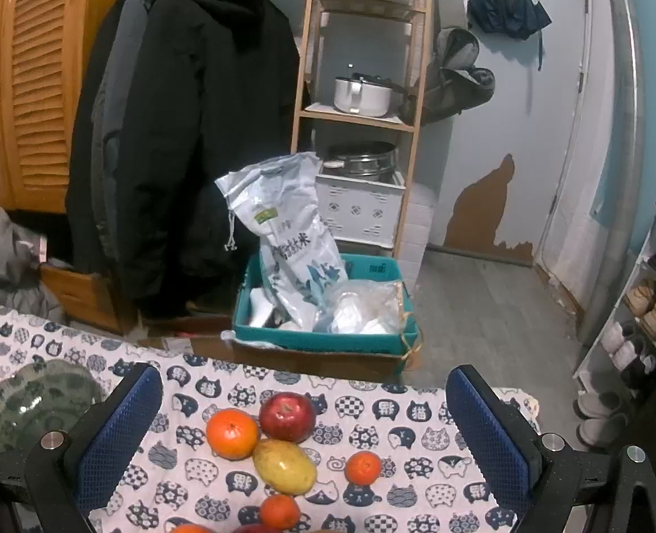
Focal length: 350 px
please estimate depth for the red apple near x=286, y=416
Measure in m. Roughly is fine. 0.39 m
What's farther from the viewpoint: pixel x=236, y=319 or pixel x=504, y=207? Pixel x=504, y=207
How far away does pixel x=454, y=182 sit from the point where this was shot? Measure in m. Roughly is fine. 1.57 m
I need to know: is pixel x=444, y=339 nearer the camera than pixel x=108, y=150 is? No
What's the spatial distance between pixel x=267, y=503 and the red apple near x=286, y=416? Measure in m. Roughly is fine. 0.11 m
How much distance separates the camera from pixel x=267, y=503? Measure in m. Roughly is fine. 0.31 m
